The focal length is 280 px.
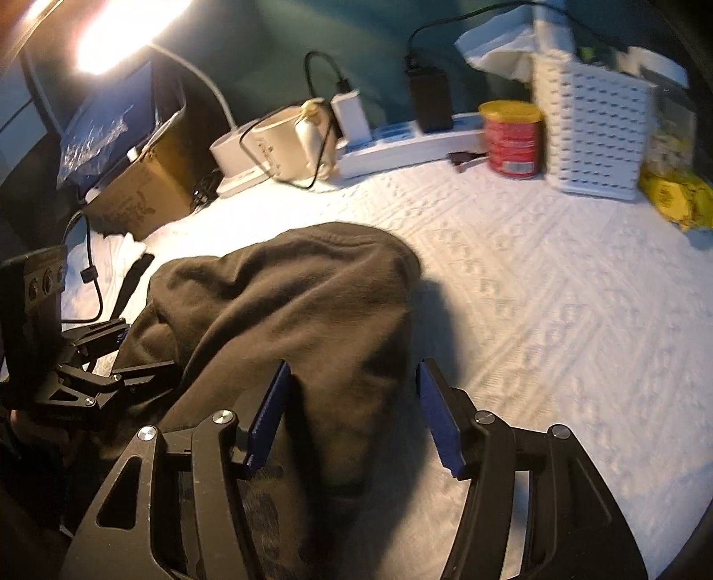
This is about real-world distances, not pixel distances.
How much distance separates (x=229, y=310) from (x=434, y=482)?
5.08 inches

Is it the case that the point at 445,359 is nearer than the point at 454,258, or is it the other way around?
the point at 445,359

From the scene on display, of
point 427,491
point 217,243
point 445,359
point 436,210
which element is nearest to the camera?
point 427,491

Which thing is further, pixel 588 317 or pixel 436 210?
pixel 436 210

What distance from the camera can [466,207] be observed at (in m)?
0.190

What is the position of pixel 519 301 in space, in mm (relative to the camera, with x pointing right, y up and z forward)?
(91, -6, 131)

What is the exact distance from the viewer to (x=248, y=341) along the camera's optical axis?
125 mm

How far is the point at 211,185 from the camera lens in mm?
353

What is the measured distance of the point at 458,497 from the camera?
85 mm

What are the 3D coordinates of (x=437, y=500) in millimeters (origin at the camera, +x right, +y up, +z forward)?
(35, -88, 87)

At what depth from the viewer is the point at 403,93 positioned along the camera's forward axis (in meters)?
0.239

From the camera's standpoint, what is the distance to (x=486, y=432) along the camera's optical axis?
2.55 inches

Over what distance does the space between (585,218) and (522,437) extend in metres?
0.176

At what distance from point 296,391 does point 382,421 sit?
3.6cm

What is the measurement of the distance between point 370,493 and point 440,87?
30.7 centimetres

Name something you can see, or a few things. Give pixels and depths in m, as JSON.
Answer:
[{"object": "cardboard box", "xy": [143, 179], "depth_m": 0.294}]

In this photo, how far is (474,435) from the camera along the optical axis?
6.7 cm

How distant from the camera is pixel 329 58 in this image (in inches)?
8.82
